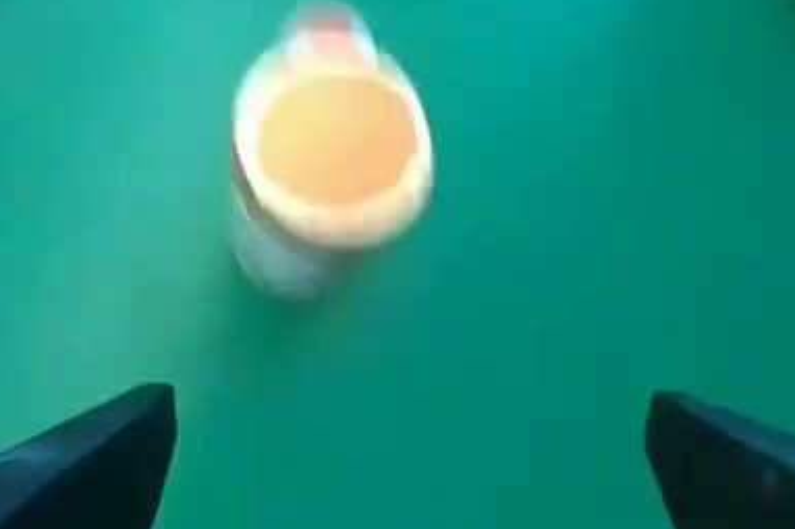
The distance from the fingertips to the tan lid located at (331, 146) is 12.0 centimetres.
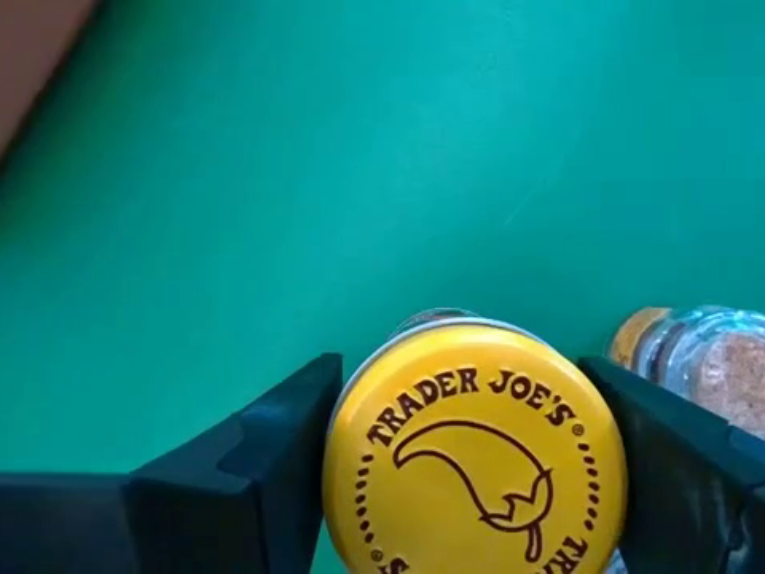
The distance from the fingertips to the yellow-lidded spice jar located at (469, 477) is 3.1 centimetres.
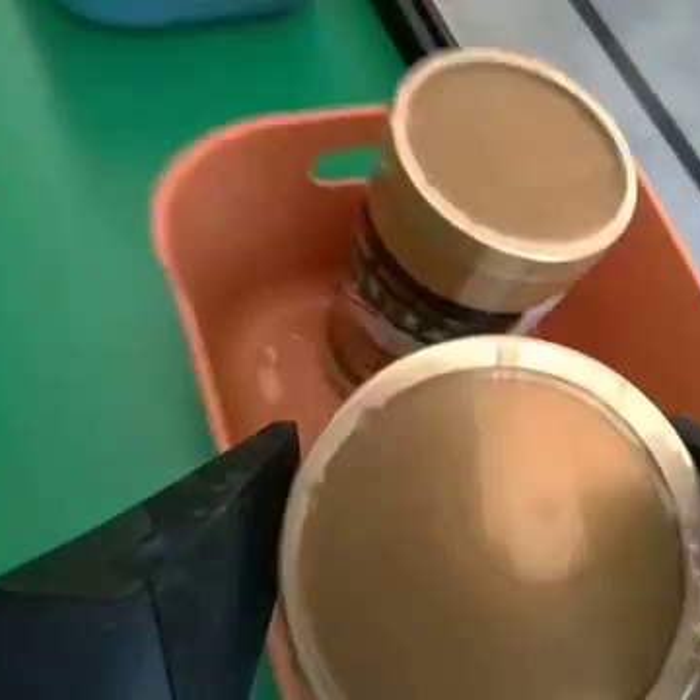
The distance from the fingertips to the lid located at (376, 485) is 2.9 centimetres.
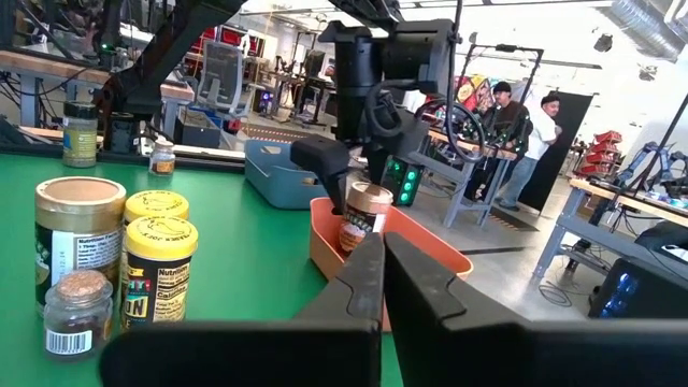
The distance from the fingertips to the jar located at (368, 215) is 35.3 centimetres.
